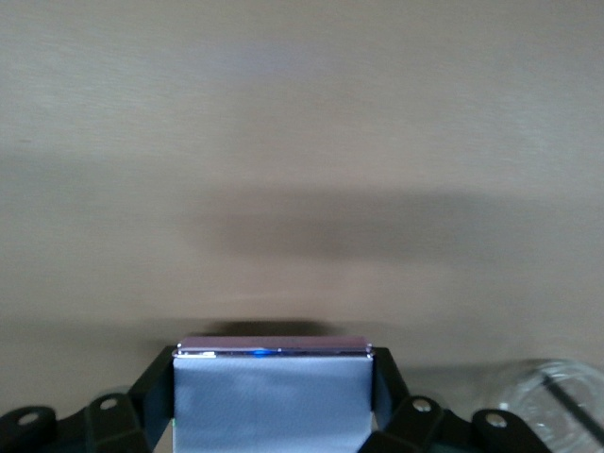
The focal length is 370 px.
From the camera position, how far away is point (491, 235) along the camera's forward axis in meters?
0.168

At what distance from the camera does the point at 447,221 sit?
0.540 feet

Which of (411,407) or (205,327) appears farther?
(205,327)

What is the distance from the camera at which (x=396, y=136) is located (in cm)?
15.5

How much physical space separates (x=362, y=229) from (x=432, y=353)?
0.072 metres

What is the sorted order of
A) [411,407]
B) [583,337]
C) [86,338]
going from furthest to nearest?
1. [583,337]
2. [86,338]
3. [411,407]

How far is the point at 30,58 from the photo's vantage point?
13.8 centimetres

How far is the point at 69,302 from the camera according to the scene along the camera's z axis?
0.157 m

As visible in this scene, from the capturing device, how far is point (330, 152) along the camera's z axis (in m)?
0.154

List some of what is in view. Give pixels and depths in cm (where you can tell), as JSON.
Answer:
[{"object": "clear cup", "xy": [558, 401]}, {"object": "phone", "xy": [272, 393], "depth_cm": 13.8}]

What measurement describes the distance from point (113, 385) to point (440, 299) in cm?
15.6

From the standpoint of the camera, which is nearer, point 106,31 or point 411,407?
point 411,407

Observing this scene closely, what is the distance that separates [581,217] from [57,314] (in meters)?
0.242

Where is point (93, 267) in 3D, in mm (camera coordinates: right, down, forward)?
(-90, 17, 155)

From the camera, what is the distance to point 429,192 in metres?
0.161

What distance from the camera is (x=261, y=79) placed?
0.146 metres

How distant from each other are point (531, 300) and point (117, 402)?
0.181m

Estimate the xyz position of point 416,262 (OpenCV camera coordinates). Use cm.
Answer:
(5.1, 1.6, 16.7)
